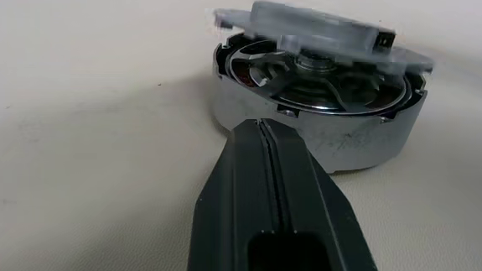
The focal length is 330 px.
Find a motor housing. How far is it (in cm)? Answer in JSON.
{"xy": [332, 137], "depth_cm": 12.3}
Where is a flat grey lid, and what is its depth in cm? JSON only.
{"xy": [323, 36], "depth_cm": 12.0}
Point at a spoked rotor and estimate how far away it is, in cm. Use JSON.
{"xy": [315, 80], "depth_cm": 13.6}
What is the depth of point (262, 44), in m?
0.17
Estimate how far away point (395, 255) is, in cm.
10.4
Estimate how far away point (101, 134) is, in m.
0.14
